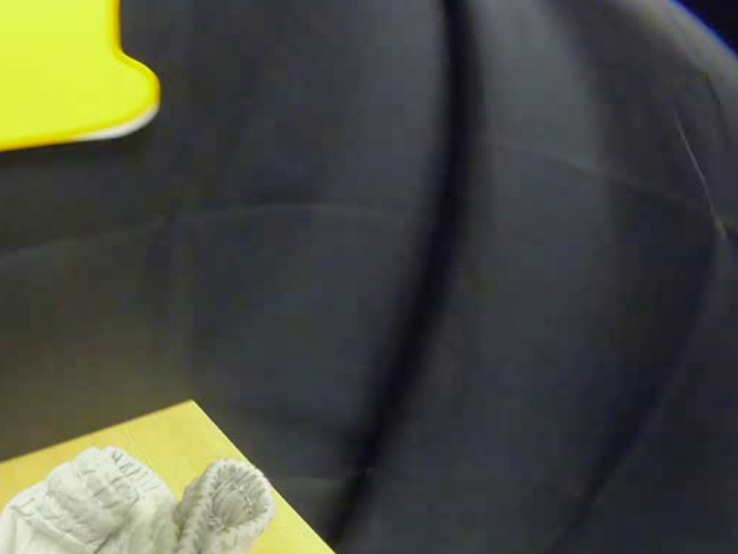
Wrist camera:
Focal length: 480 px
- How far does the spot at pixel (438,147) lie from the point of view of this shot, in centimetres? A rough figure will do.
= 47
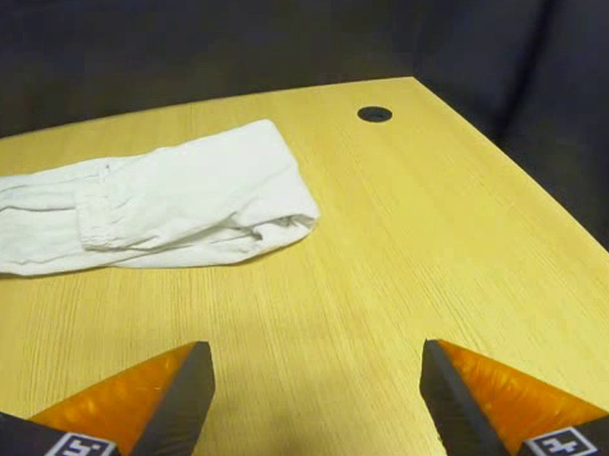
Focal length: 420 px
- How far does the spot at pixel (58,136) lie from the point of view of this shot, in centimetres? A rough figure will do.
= 61
